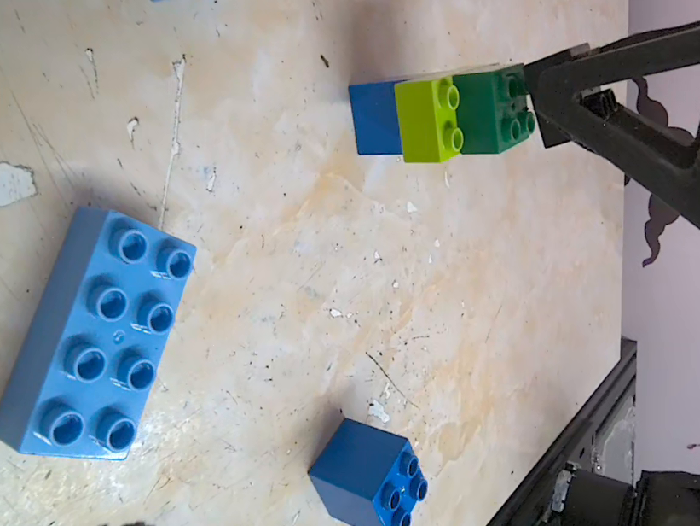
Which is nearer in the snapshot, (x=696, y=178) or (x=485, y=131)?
(x=696, y=178)

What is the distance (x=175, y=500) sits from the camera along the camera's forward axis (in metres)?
0.217

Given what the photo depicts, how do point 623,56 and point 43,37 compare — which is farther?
point 623,56

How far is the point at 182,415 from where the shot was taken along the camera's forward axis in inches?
8.49

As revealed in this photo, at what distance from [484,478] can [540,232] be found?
7.48 inches

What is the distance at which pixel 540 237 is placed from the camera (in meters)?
0.473

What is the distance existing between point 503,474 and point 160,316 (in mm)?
353

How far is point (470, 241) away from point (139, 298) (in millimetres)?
246

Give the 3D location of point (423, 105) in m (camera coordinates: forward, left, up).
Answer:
(0.227, -0.031, 0.060)

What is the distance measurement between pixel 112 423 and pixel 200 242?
0.068 m

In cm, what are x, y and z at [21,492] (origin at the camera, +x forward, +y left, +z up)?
(17.6, 9.2, -6.1)

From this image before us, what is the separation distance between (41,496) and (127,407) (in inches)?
1.37

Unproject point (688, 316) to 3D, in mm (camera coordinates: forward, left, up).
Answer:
(723, -451, -65)

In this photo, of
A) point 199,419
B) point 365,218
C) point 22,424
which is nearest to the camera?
point 22,424

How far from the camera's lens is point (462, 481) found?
39.4 centimetres

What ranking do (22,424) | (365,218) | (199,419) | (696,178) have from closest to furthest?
(22,424)
(696,178)
(199,419)
(365,218)

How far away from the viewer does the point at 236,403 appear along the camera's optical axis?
0.768 feet

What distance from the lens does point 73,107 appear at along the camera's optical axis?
0.576 ft

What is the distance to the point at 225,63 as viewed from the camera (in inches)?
8.47

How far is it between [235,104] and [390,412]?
180 millimetres

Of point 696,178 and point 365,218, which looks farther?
point 365,218

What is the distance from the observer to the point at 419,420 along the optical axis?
343 millimetres

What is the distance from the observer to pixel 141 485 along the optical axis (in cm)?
20.6
